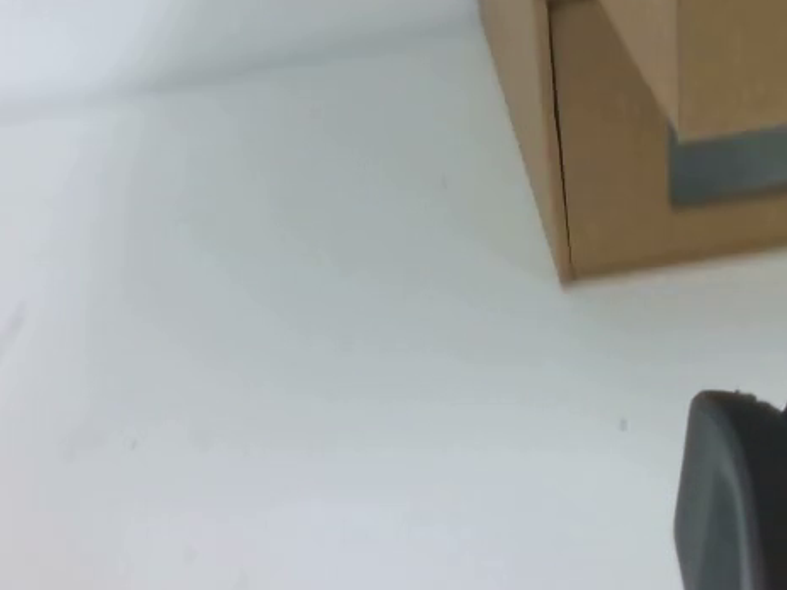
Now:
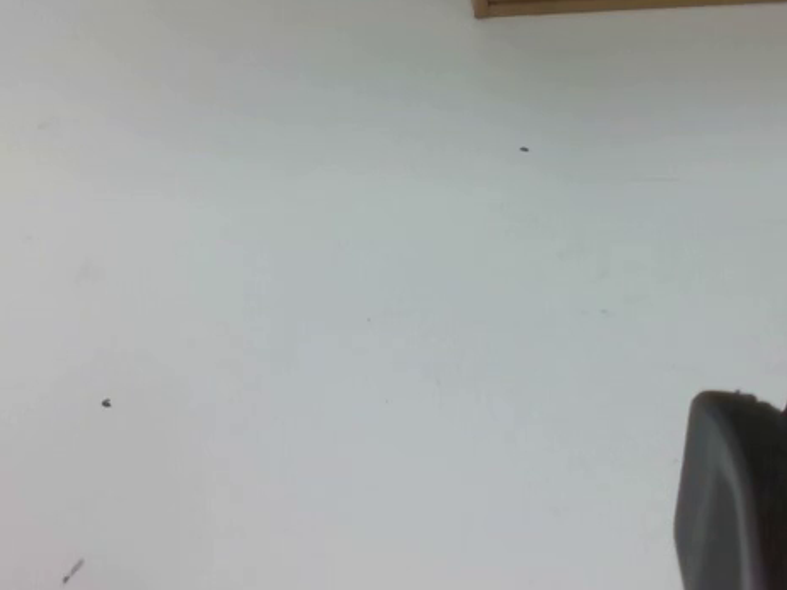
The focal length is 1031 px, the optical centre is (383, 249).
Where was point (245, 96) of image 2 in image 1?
[375, 379]
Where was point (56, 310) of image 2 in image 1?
out of view
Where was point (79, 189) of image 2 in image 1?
[242, 488]
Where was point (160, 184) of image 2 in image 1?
[311, 477]
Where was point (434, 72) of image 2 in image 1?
[540, 338]
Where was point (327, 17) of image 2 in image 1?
[437, 291]
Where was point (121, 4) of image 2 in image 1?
[257, 296]
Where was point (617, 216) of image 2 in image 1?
hidden
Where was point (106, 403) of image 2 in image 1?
out of view
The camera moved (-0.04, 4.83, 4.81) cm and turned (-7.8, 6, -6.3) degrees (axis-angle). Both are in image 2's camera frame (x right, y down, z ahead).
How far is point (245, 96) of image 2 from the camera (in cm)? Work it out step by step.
Match in image 1: (375, 379)
Lens distortion: small
Corrected for the turn = (375, 379) rotated by (7.8, -6, 6.3) degrees = (261, 231)
Parallax in y = 231 - 96 = 135 px
Pixels from centre = 231 - 249 = -18 px
Depth = (focal length × move down - pixels from centre × move ahead) / parallax = (1031 × 4.83 - (-18) × 4.81) / 135 = (4979.73 - (-86.58)) / 135 = 5066.31 / 135 = 37.5 cm
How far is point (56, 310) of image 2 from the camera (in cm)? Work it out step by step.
Match in image 1: out of view, so can't triangulate
Estimated depth ≈ 30.3 cm
